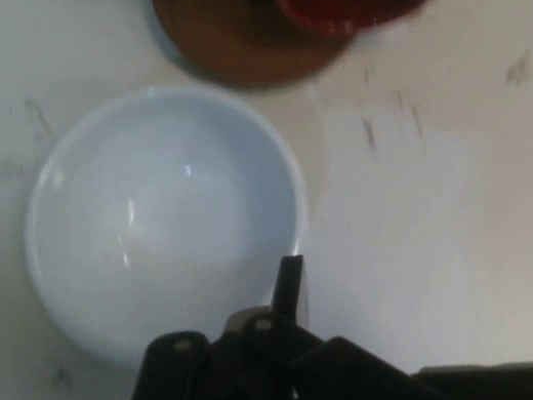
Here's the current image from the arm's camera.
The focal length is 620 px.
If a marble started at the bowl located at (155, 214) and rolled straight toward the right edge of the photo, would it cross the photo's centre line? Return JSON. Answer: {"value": "yes"}
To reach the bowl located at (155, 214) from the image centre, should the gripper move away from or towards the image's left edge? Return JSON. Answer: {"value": "towards"}
